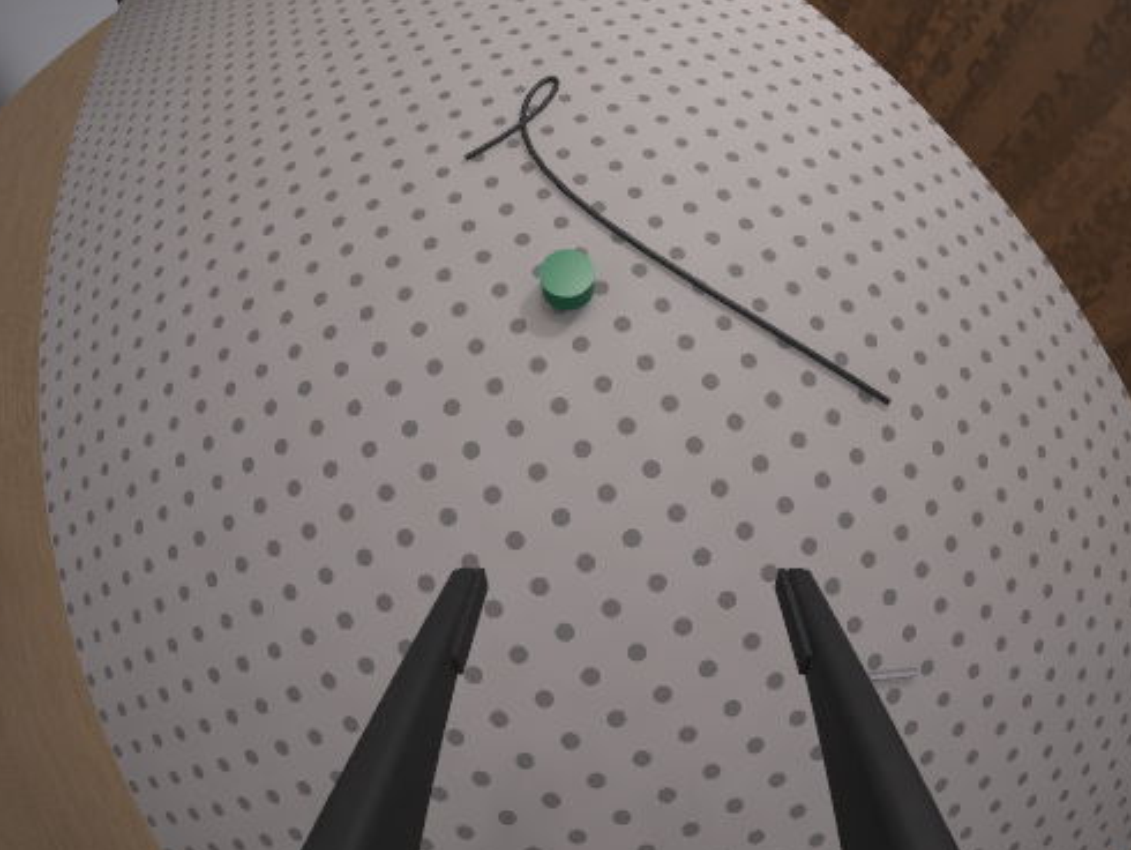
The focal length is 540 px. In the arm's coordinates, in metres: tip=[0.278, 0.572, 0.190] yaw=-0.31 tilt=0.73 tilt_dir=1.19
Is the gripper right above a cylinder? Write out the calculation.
Cylinder: at (568, 280)
Going straight down, the gripper lands at: (609, 569)
Error right in the picture ≈ -0.030 m
Error up in the picture ≈ 0.183 m
Picture right, in the arm's axes = (cos(yaw), sin(yaw)) = (cos(-0.31), sin(-0.31)) = (0.952, -0.305)
Picture up, in the arm's axes = (-sin(yaw), cos(yaw)) = (0.305, 0.952)
Move = error right * picture right + error up * picture up = -0.030 * (0.952, -0.305) + 0.183 * (0.305, 0.952) = (0.027, 0.183) m
Target = tip + move = (0.278, 0.572) + (0.027, 0.183) = (0.305, 0.755) m
Distance to move = sqrt(0.027^2 + 0.183^2) = 0.185 m
Lined up (within 0.02 m)? 0.185 >= 0.02, so no
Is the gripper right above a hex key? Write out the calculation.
Hex key: at (894, 673)
Going straight down, the gripper lands at: (609, 569)
Error right in the picture ≈ 0.186 m
Error up in the picture ≈ -0.081 m
Picture right, in the arm's axes = (cos(yaw), sin(yaw)) = (cos(-0.31), sin(-0.31)) = (0.952, -0.305)
Picture up, in the arm's axes = (-sin(yaw), cos(yaw)) = (0.305, 0.952)
Move = error right * picture right + error up * picture up = 0.186 * (0.952, -0.305) + (-0.081) * (0.305, 0.952) = (0.152, -0.134) m
Target = tip + move = (0.278, 0.572) + (0.152, -0.134) = (0.430, 0.438) m
Distance to move = sqrt(0.152^2 + (-0.134)^2) = 0.203 m
Lined up (within 0.02 m)? 0.203 >= 0.02, so no
